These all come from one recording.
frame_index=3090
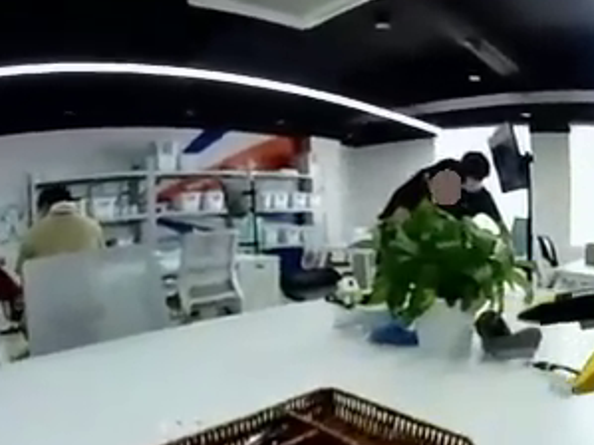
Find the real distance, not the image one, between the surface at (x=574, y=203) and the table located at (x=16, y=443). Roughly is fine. 5.6 meters
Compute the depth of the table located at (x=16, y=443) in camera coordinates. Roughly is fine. 0.5 meters
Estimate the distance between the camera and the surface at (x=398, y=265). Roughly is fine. 0.9 meters
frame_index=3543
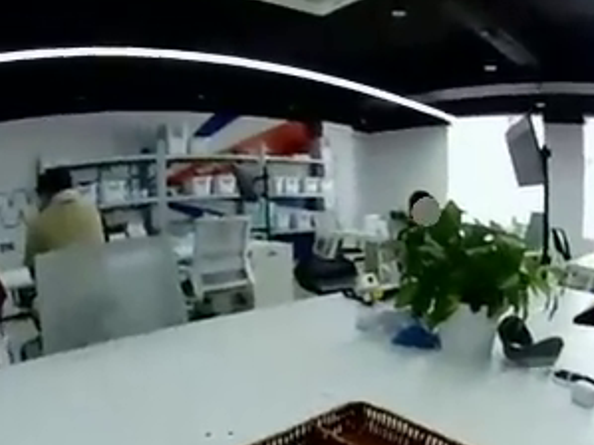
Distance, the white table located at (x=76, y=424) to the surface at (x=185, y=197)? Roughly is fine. 5.0 meters
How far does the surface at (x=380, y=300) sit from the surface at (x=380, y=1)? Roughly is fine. 2.8 meters
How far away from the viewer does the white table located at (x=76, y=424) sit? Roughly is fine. 0.6 meters
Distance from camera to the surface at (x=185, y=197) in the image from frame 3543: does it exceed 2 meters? Yes
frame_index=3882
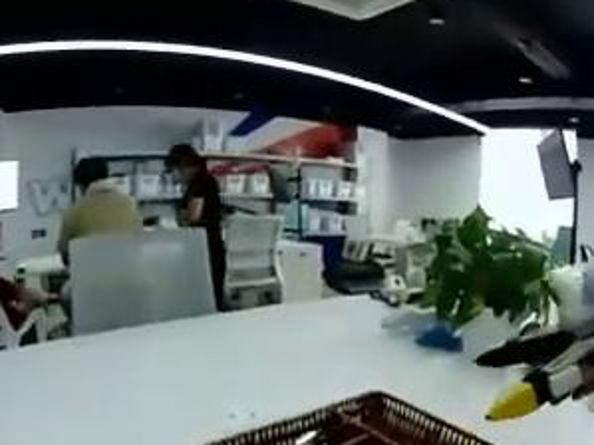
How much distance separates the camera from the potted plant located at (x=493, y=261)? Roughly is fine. 0.8 meters
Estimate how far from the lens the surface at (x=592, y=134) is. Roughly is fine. 4.3 meters
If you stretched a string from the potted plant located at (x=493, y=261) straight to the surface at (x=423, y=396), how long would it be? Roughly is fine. 0.3 meters
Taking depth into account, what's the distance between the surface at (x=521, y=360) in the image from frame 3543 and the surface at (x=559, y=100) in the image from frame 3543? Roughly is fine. 5.0 meters
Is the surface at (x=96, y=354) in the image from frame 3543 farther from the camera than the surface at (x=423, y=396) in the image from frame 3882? Yes
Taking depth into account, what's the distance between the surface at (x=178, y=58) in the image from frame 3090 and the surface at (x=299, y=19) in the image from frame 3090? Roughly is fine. 1.7 meters
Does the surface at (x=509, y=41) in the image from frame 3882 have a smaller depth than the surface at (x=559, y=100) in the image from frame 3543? Yes
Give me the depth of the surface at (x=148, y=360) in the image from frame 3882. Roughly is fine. 0.8 meters
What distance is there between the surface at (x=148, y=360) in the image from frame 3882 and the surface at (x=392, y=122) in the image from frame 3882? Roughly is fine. 6.3 meters
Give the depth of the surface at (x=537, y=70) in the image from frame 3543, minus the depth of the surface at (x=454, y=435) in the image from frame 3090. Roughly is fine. 3.7 meters
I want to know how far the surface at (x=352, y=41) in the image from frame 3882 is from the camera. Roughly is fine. 4.0 meters
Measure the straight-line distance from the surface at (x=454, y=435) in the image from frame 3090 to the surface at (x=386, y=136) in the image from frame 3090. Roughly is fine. 6.3 meters
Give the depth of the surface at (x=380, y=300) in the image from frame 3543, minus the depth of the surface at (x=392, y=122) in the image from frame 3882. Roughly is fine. -5.2 meters
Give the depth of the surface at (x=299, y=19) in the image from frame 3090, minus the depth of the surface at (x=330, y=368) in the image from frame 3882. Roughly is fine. 1.8 meters
